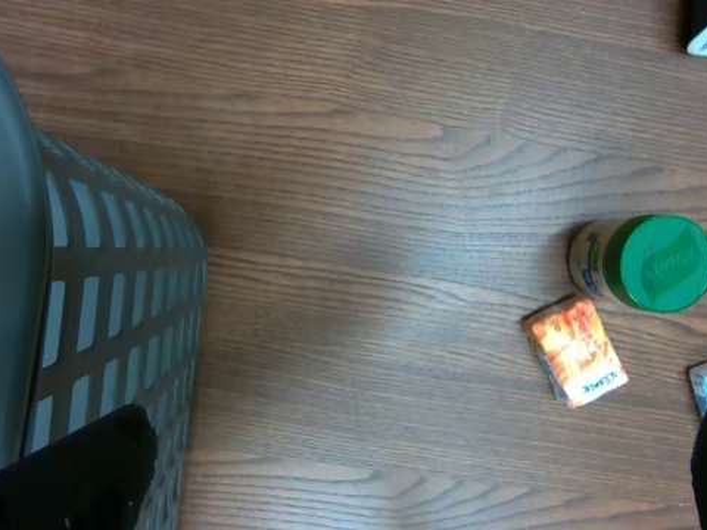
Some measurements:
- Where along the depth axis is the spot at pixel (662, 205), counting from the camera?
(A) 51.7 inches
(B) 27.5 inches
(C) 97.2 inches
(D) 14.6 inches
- D
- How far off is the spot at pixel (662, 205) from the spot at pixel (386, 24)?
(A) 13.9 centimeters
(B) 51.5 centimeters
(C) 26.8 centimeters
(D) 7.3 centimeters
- C
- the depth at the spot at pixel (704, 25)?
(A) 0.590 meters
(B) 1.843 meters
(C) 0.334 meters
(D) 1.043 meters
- C
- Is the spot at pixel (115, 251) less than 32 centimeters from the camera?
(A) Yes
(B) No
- A
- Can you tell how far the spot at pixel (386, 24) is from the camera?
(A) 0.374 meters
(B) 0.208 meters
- A
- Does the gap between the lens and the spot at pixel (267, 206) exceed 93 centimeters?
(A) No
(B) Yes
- A
